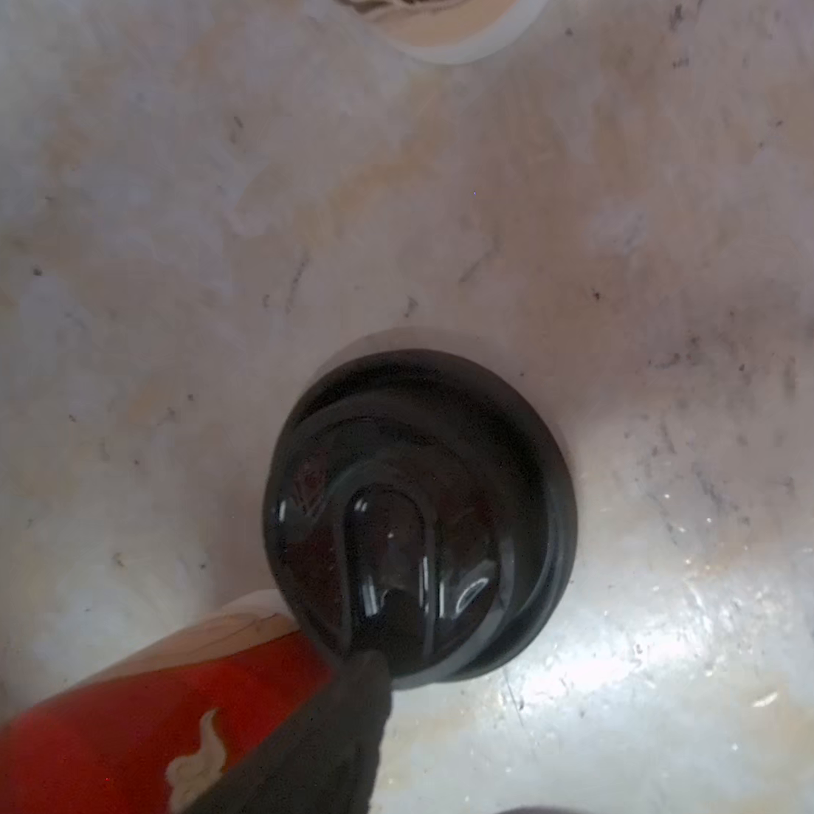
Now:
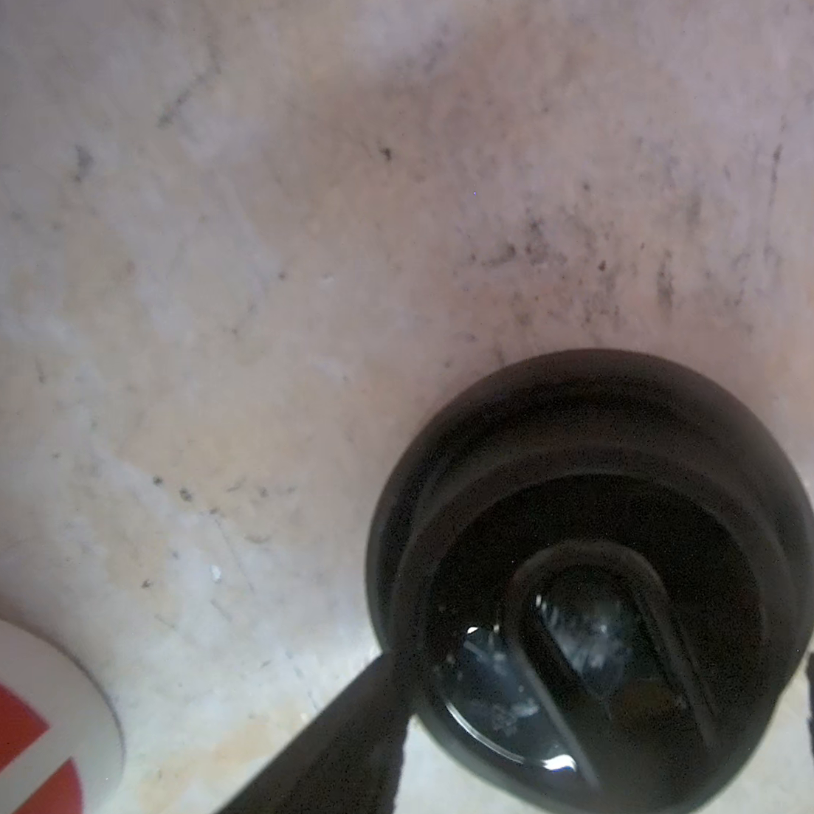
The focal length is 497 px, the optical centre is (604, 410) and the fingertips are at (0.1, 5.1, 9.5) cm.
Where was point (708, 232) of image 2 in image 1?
out of view
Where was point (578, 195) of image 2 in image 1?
[726, 319]
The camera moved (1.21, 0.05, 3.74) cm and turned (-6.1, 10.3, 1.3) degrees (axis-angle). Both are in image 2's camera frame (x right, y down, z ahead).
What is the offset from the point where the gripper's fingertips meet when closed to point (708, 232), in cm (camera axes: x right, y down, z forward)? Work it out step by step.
Match in image 1: out of view, so can't triangulate
Depth ≈ 9.0 cm
Right of the camera ≈ 1.9 cm
Down from the camera ≈ -3.0 cm
From the fingertips = (right, down, depth) - fingertips = (1.9, -3.0, 9.0) - (0.1, 5.1, 9.5) = (1.8, -8.1, -0.5) cm
If I closed now, would that point be between the fingertips? no
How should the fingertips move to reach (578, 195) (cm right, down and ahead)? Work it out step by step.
Match in image 1: (726, 319)
Lens distortion: small
With the camera's turn undone = (726, 319) rotated by (6.1, -10.3, -1.3) degrees = (633, 264)
Shift in y = 264 - 195 = 69 px
Pixels from centre = 264 - 410 = -146 px
Depth = (focal length × move down - pixels from centre × move ahead) / shift = (497 × 0.05 - (-146) × 3.74) / 69 = (24.85 - (-546.04)) / 69 = 570.89 / 69 = 8.3 cm
Right of the camera ≈ -0.4 cm
Down from the camera ≈ -3.3 cm
From the fingertips = (right, down, depth) - fingertips = (-0.4, -3.3, 8.3) - (0.1, 5.1, 9.5) = (-0.5, -8.4, -1.2) cm
If I closed now, would that point be between the fingertips? no
